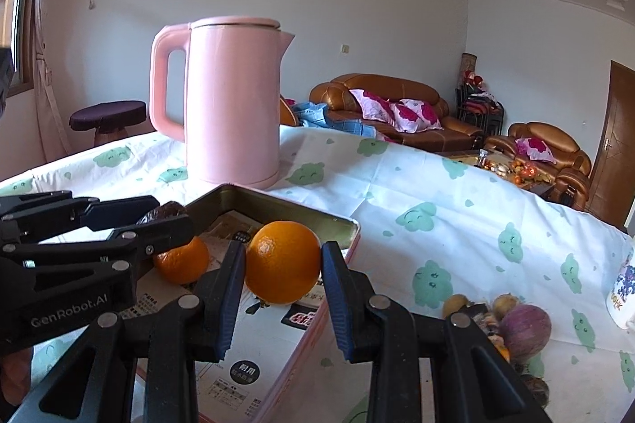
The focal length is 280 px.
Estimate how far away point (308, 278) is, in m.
0.116
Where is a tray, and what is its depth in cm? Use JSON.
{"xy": [296, 210], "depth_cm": 26.4}
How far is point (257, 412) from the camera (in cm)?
9.2
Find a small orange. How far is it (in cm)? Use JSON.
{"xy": [184, 260], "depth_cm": 19.5}
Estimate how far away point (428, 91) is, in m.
3.065
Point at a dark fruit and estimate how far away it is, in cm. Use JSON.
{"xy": [163, 212], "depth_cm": 15.5}
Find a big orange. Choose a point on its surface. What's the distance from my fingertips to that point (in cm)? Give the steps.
Where the fingertips would meet: at (283, 253), depth ≈ 12.9 cm
Big orange: at (283, 262), depth ≈ 11.4 cm
Forward = object depth − fingertip depth = 11.4 − 12.9 = -1.5 cm
Right of the fingertips ≈ 0.0 cm
Down from the fingertips ≈ -0.1 cm
Total distance = √(forward² + right² + down²) = √((-1.5)² + 0.0² + (-0.1)²) = 1.5 cm
